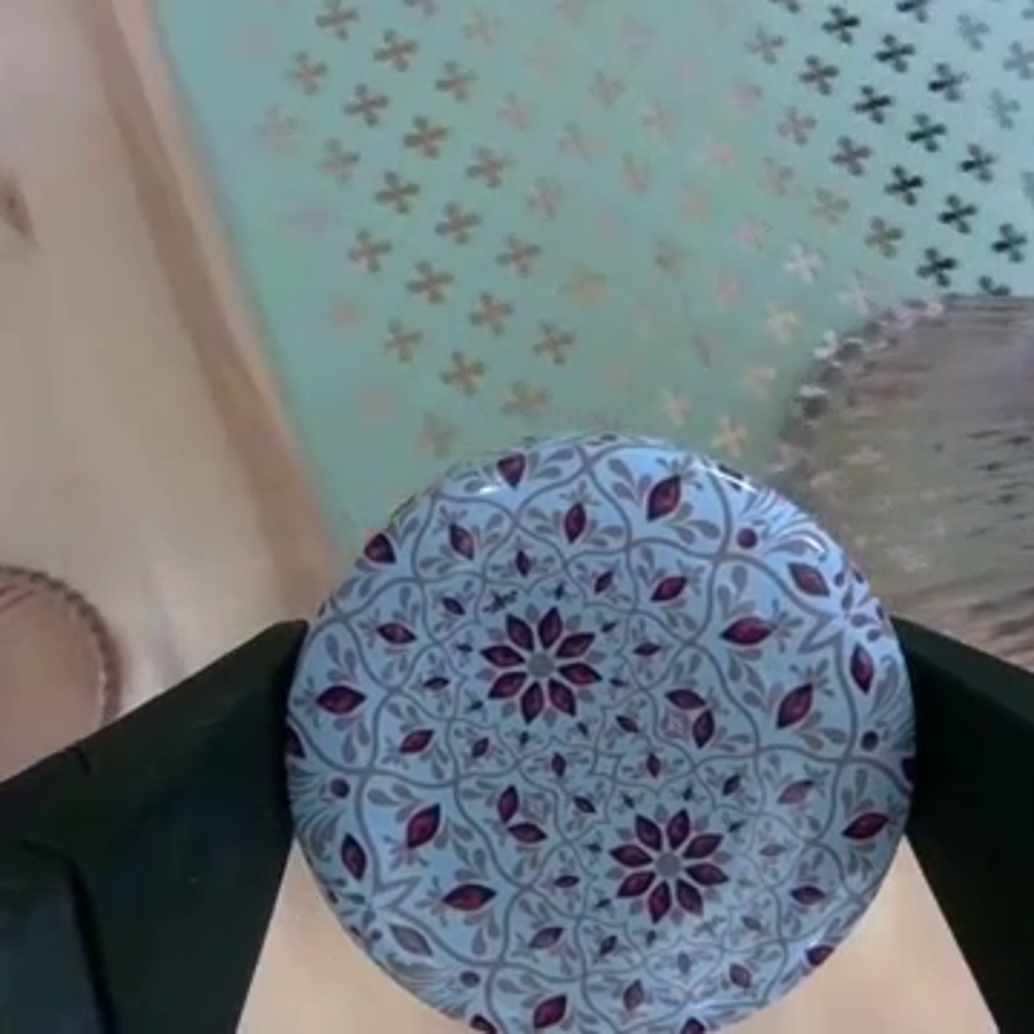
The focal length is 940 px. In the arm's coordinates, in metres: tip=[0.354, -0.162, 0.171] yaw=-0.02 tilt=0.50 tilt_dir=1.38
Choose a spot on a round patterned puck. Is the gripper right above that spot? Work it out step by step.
Round patterned puck: pixel (598, 736)
Going straight down, the gripper lands at: (613, 677)
Error right in the image: about -0.006 m
Error up in the image: about -0.005 m
Image right, in the arm's axes = (cos(yaw), sin(yaw)) = (cos(-0.02), sin(-0.02)) = (1.000, -0.020)
Image up, in the arm's axes = (-sin(yaw), cos(yaw)) = (0.020, 1.000)
Move = error right * image right + error up * image up = -0.006 * (1.000, -0.020) + (-0.005) * (0.020, 1.000) = (-0.006, -0.005) m
Goal = tip + move = (0.354, -0.162) + (-0.006, -0.005) = (0.348, -0.167) m
Length of the move = sqrt((-0.006)^2 + (-0.005)^2) = 0.008 m
Lined up (within 0.02 m)? 0.008 < 0.02, so yes
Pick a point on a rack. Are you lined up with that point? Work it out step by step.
Rack: pixel (756, 202)
Going straight down, the gripper lands at: (613, 677)
Error right in the image: about 0.034 m
Error up in the image: about 0.082 m
Image right, in the arm's axes = (cos(yaw), sin(yaw)) = (cos(-0.02), sin(-0.02)) = (1.000, -0.020)
Image up, in the arm's axes = (-sin(yaw), cos(yaw)) = (0.020, 1.000)
Move = error right * image right + error up * image up = 0.034 * (1.000, -0.020) + 0.082 * (0.020, 1.000) = (0.036, 0.081) m
Goal = tip + move = (0.354, -0.162) + (0.036, 0.081) = (0.390, -0.081) m
Length of the move = sqrt(0.036^2 + 0.081^2) = 0.089 m
Lined up (within 0.02 m)? 0.089 >= 0.02, so no
